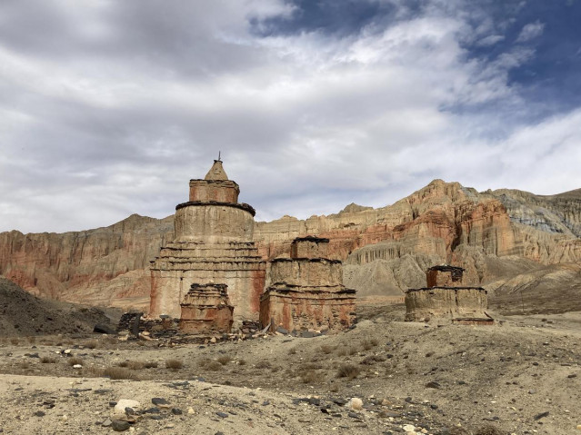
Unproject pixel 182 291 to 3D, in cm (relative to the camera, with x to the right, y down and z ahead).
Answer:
(-754, 515, 3631)

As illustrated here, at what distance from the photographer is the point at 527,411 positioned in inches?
409

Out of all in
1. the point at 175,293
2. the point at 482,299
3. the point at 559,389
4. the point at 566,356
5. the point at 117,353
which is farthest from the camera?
the point at 175,293

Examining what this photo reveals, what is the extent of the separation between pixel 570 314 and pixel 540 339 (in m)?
29.8

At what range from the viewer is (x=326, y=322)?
2826 cm

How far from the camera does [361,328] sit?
20.0 m

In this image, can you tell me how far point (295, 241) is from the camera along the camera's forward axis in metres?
30.9

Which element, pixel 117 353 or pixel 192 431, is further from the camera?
pixel 117 353

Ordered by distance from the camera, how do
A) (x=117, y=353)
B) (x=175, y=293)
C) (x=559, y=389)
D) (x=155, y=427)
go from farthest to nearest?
(x=175, y=293)
(x=117, y=353)
(x=559, y=389)
(x=155, y=427)

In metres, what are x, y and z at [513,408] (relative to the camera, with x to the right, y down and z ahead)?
(4.64, 3.98, 10.62)

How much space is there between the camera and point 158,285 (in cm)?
3646

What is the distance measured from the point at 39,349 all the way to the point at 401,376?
12824 mm

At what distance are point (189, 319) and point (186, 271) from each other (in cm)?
890

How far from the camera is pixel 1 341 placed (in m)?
23.8

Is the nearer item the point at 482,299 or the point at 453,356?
the point at 453,356

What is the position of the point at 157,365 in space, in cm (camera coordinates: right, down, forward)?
(-446, 499, 1752)

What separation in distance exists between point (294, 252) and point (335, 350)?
1313cm

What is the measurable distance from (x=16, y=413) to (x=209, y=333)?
64.7 ft

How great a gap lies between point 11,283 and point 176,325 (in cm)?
1820

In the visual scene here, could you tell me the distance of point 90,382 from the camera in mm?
9744

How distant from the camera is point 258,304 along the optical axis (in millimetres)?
36147

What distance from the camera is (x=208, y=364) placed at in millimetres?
17577

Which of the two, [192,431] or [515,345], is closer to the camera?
[192,431]
